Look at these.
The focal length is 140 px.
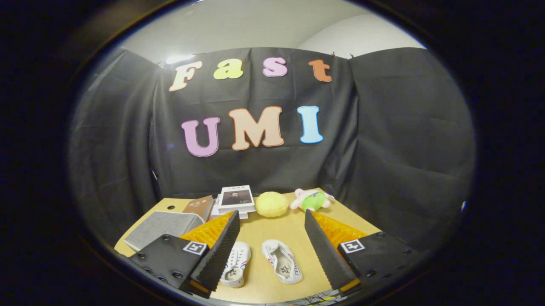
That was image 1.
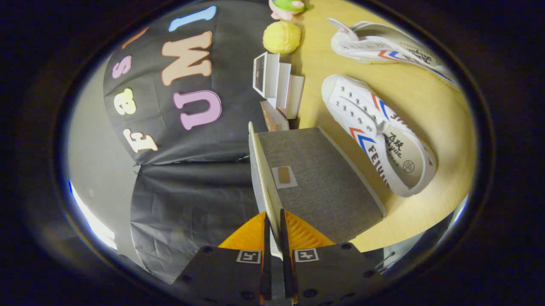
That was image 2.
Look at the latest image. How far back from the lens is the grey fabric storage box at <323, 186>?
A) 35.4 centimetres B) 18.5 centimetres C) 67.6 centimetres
B)

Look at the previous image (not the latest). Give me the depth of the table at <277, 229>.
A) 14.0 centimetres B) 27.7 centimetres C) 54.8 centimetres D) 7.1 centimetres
C)

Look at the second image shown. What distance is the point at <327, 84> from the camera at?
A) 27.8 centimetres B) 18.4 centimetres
B)

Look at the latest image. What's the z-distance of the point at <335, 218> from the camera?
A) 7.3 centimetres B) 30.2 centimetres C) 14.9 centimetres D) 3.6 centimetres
C)

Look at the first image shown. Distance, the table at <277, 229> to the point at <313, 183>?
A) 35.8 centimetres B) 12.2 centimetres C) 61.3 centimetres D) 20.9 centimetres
C)

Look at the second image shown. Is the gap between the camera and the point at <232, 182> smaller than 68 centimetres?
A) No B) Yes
A)

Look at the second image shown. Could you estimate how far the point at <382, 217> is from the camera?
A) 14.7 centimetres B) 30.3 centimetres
A)

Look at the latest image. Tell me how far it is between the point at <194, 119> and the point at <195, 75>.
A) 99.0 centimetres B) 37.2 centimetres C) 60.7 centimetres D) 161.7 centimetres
B)

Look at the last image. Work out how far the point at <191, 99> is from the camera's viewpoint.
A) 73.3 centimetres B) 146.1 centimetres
A)

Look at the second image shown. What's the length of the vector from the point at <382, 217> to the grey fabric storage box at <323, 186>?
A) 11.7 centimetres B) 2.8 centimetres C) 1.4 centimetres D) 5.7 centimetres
A)

